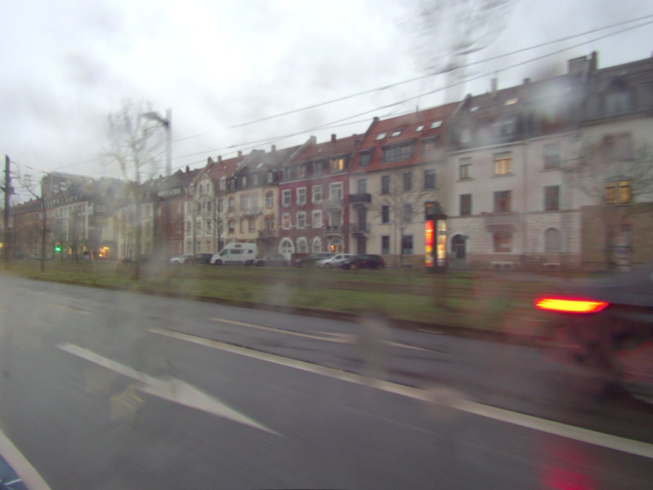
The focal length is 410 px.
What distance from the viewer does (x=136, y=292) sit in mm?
14031

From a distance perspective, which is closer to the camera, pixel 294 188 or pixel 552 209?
pixel 552 209

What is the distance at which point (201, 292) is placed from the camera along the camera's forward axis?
12.9 metres

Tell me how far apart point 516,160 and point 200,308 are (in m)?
35.1

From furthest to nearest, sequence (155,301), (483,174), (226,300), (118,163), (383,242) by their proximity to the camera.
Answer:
(383,242) → (483,174) → (118,163) → (155,301) → (226,300)

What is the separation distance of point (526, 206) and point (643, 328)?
36.5m

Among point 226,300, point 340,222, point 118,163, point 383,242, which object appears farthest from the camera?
point 340,222

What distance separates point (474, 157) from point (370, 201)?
12.1m

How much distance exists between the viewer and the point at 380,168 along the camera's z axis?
46.2 meters

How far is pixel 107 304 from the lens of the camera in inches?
462

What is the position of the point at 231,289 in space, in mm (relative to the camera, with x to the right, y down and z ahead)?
(-3413, 1551, 14378)

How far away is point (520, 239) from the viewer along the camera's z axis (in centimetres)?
3742

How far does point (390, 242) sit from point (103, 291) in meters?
33.7

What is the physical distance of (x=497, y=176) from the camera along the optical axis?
39.0 m

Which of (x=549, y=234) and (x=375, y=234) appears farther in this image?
(x=375, y=234)

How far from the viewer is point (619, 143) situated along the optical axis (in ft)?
109

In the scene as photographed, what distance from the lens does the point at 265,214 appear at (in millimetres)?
58245

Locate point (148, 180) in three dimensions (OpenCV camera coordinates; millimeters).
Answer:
(-7656, -2704, 17110)

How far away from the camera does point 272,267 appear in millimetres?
43500

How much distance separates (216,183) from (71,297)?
5621 centimetres

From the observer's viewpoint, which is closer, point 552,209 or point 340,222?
point 552,209

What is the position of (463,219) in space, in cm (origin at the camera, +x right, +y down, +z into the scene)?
(1327, -238, 4060)

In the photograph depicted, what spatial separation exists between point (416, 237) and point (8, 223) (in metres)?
36.2
